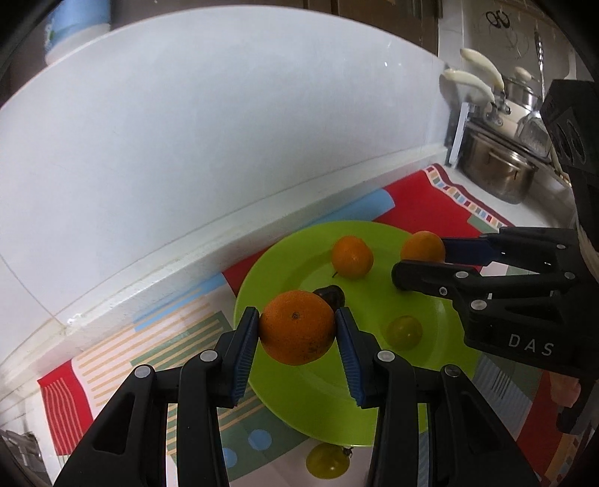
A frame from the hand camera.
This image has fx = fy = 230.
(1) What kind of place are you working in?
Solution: It looks like a kitchen, with cookware kept near a white wall.
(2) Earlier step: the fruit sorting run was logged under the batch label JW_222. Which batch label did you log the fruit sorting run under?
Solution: Batch label JW_222
(3) What is the depth separation between the dark fruit at column 331, row 294 and the mat at column 412, row 195, the farther of the two (centimetres)?
Solution: about 13.2 centimeters
(4) distance from camera to the spot at pixel column 130, row 295 (centimetres)?
Solution: about 16.5 centimeters
(5) Can you tell me which is farther away, the green plate at column 322, row 405 or the white tiled wall at column 225, row 131?
Solution: the white tiled wall
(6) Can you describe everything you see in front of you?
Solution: My gripper is holding an orange fruit above a green plate that has a few small fruits on it. The plate rests on a multicoloured patterned covering, with another yellow-green fruit lying beside it. A second black gripper reaches in from the right, and metal pots stand in the background.
(7) Let me know the depth of the yellow-green fruit at column 404, row 332. (in centimetres)
Solution: about 15.4 centimeters
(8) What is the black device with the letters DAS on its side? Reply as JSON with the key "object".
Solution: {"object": "gripper"}
